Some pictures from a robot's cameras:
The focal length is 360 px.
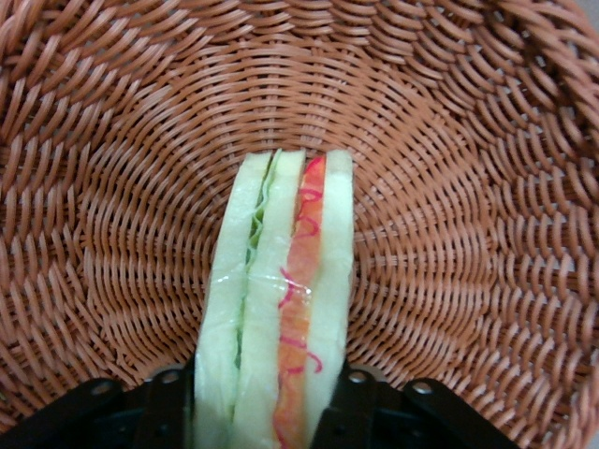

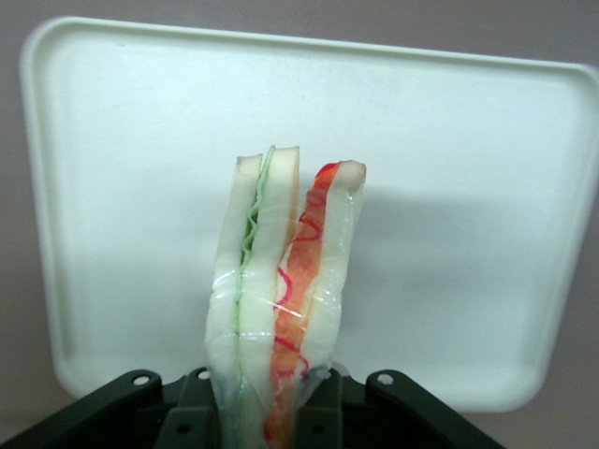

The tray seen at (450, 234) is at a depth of 0.27 m.
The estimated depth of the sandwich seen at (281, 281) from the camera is 0.12 m.
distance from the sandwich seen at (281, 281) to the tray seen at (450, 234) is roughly 0.19 m
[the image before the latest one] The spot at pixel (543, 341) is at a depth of 0.17 m.
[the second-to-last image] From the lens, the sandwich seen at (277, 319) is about 0.11 m away.
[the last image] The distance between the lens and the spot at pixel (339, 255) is 0.12 m.
